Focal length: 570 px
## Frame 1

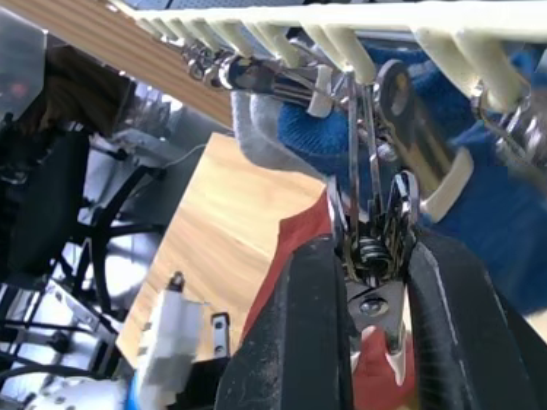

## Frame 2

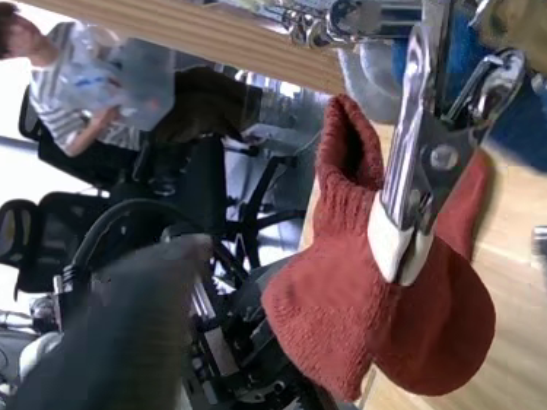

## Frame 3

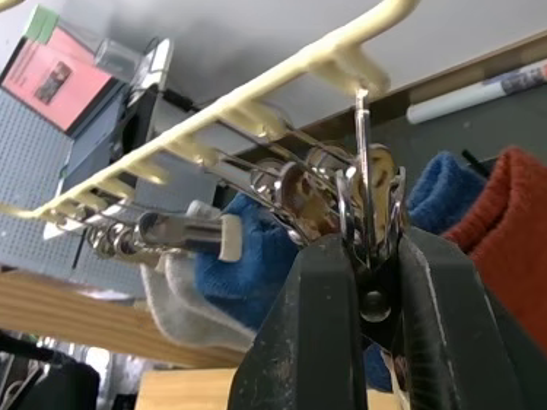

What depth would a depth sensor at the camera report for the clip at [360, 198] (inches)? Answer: 4
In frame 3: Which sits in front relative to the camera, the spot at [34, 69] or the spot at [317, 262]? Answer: spot at [317, 262]
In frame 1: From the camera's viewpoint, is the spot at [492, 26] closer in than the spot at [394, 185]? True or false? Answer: true
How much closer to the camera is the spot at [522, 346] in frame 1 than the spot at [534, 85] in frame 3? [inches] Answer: 43
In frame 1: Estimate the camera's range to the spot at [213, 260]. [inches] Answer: 27
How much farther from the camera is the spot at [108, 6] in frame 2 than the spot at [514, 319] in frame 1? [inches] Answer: 18
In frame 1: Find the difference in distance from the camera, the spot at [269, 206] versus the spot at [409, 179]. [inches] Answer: 21
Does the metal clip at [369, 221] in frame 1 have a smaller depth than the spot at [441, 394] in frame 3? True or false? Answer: false
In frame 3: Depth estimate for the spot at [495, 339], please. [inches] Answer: 3
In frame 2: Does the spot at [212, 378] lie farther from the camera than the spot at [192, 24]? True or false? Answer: false
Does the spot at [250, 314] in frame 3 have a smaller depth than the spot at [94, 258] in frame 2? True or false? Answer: true
